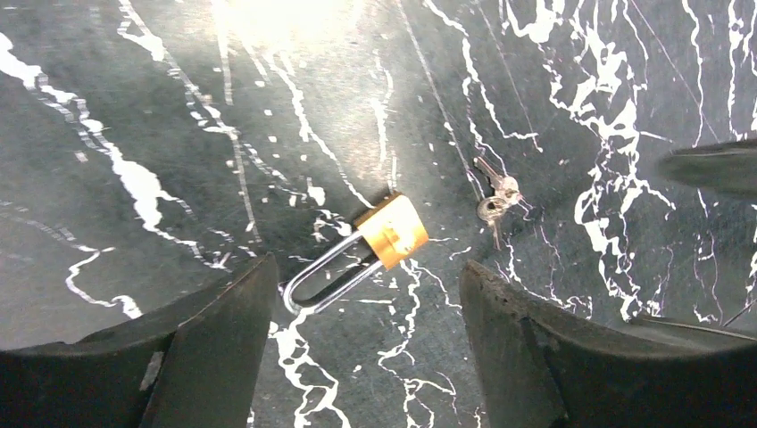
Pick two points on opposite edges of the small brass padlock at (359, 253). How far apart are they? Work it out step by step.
Physical size ≈ 7.6 cm
Edge pixels: (285, 304), (417, 214)
Size in pixels = √((417 − 285)² + (304 − 214)²) = 160 px
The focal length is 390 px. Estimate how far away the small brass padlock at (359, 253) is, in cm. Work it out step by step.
Depth = focal length × physical size ÷ size in pixels = 390 × 7.6 ÷ 160 = 18.5 cm
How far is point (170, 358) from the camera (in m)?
0.073
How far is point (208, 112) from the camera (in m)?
0.147
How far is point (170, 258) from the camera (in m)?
0.159
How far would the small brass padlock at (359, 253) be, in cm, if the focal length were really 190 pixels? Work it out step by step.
Depth = focal length × physical size ÷ size in pixels = 190 × 7.6 ÷ 160 = 9.0 cm
